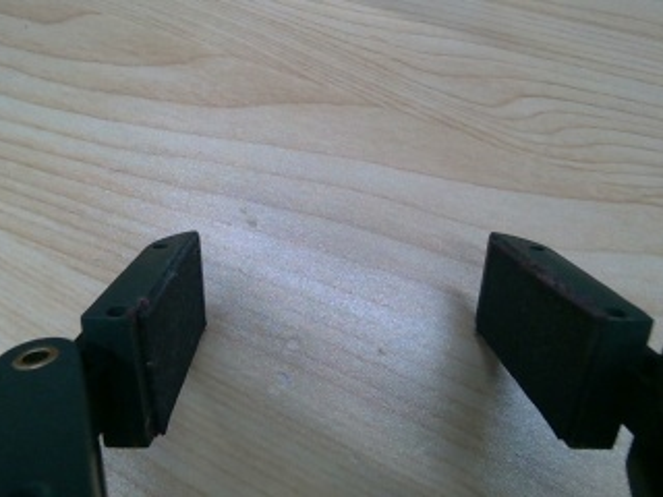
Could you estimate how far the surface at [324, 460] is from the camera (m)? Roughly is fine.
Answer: Roughly 0.10 m.
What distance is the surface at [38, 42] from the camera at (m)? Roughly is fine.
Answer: That's 0.15 m.
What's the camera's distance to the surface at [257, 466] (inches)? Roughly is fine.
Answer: Estimated at 4 in.
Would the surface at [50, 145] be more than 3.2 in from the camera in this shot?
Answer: Yep.
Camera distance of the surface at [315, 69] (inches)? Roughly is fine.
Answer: 6 in, roughly.
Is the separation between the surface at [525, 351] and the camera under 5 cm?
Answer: Nope.
